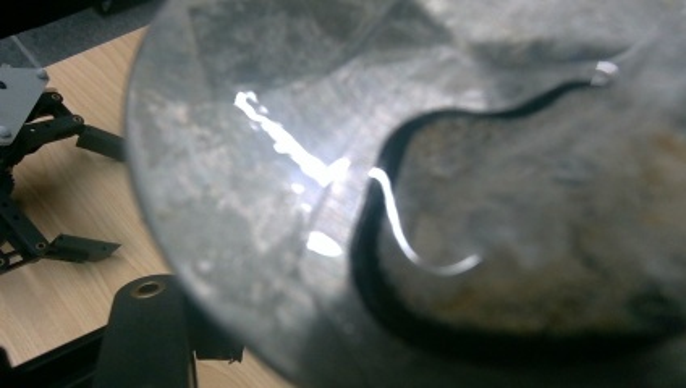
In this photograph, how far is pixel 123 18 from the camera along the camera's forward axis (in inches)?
46.86

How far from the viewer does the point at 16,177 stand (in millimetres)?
292

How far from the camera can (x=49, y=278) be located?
0.251m

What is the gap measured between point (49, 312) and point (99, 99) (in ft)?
0.690

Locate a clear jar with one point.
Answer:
(405,186)

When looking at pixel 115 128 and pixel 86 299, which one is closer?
pixel 86 299

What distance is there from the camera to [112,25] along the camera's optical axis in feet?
3.831

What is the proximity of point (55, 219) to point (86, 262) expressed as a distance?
0.051 m

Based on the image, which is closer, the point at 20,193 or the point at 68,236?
the point at 68,236

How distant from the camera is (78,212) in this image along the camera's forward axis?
0.920ft

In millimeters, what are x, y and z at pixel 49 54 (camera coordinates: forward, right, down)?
(1061, -889, -425)

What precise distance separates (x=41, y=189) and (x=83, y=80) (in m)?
0.137

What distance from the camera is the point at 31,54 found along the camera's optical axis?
1056 mm

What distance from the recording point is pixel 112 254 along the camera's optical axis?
26.5 centimetres

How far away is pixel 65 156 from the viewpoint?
307mm

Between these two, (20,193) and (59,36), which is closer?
(20,193)

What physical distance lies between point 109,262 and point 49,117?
127 millimetres

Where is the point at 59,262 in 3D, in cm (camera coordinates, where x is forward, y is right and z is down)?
(25.8, -20.9, 5.1)
